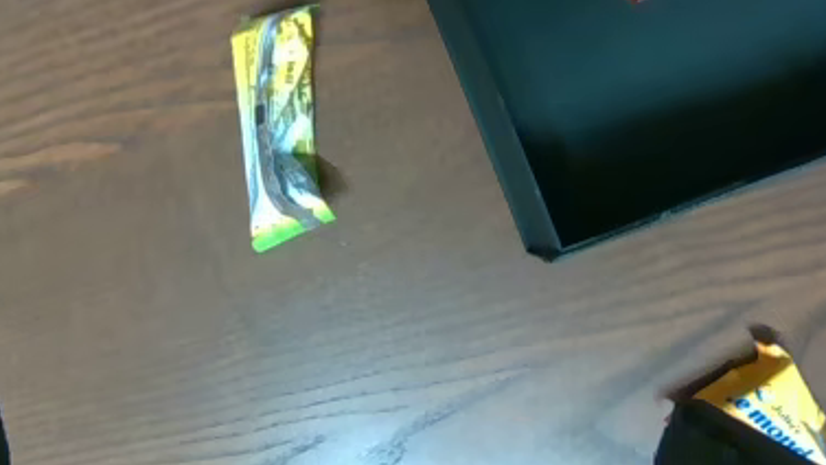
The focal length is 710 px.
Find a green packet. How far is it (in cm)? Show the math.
Pixel: (272, 38)
Edges: (270, 17), (293, 235)
Span in the image = sqrt((293 - 270)**2 + (235 - 17)**2) = 219 px
Real span ~ 11.2 cm
Depth = focal length * real span / span in the image = 710 * 11.2 / 219 = 36.3 cm
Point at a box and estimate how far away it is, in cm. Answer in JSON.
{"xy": [654, 101], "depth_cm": 35.1}
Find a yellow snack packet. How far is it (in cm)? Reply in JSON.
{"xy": [761, 391], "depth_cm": 31.7}
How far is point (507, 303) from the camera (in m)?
0.359
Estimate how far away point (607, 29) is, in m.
0.357
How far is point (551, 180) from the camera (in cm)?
35.7
